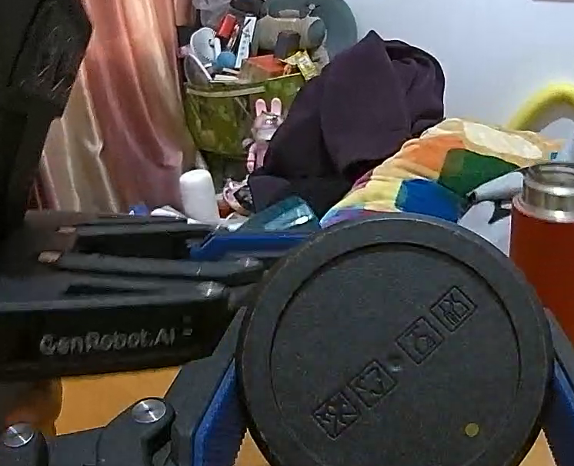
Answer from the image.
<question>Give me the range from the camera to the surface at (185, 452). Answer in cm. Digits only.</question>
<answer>7.6</answer>
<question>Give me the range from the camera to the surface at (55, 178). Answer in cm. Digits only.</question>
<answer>168.1</answer>
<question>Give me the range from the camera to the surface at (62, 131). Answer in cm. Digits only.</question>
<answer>166.9</answer>
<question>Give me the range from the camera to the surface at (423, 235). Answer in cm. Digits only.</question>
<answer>9.6</answer>
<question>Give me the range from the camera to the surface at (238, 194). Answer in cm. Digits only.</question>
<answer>114.6</answer>
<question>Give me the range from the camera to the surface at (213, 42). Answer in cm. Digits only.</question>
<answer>203.0</answer>
